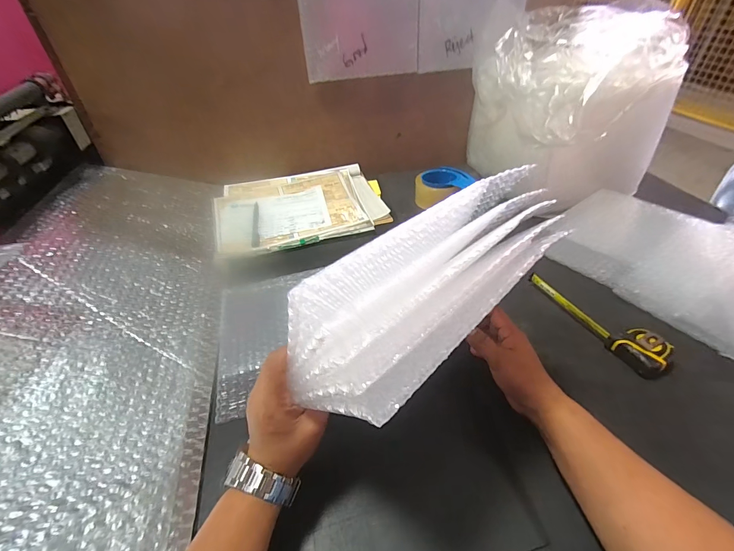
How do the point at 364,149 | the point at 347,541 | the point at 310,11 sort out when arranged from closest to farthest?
the point at 347,541 < the point at 310,11 < the point at 364,149

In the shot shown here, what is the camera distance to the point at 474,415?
398 mm

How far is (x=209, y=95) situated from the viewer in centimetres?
71.6

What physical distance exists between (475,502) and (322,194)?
0.632m

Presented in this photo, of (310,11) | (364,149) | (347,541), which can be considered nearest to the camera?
(347,541)

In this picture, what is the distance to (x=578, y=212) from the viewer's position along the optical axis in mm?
660

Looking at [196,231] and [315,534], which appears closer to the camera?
[315,534]

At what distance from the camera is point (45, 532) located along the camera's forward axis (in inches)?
11.42

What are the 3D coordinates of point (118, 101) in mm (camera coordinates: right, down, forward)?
(-505, -354, 696)

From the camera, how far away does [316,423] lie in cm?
29.3

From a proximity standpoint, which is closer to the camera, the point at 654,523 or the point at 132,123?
the point at 654,523

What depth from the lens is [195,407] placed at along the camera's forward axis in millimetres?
416

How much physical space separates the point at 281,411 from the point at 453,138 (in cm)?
86.9

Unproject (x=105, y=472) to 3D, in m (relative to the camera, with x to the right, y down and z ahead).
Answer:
(-0.256, 0.194, 0.336)

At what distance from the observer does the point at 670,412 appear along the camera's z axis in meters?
0.397

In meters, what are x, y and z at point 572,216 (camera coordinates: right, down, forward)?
(0.395, -0.114, 0.659)

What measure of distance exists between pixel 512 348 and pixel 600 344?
0.585 ft

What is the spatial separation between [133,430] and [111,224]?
1.308 feet

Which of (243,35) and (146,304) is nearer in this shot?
(146,304)

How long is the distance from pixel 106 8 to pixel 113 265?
18.34 inches

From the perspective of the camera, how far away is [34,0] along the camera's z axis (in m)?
0.587

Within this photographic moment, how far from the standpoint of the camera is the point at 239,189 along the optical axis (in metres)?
0.793

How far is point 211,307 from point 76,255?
0.717ft
